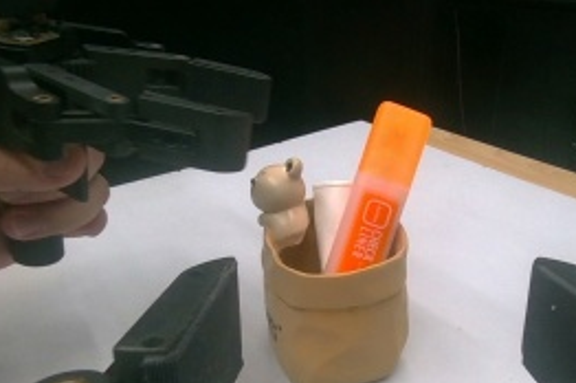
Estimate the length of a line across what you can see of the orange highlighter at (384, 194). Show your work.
Physical size ~ 2.6 cm
Opposite edges: (351, 184), (404, 201)
Apparent size = sqrt((404 - 351)**2 + (201 - 184)**2) = 56 px
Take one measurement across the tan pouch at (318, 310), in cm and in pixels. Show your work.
Physical size ~ 6.7 cm
Opposite edges: (267, 310), (405, 310)
Apparent size = 405 - 267 = 138 px
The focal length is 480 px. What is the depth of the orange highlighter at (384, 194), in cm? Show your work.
Depth = focal length * physical size / apparent size = 480 * 2.6 / 56 = 22.3 cm
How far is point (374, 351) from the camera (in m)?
0.23
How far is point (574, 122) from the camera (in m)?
1.46
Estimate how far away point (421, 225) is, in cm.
39.1
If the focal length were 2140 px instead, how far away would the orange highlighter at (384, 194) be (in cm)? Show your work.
Depth = focal length * physical size / apparent size = 2140 * 2.6 / 56 = 99.4 cm
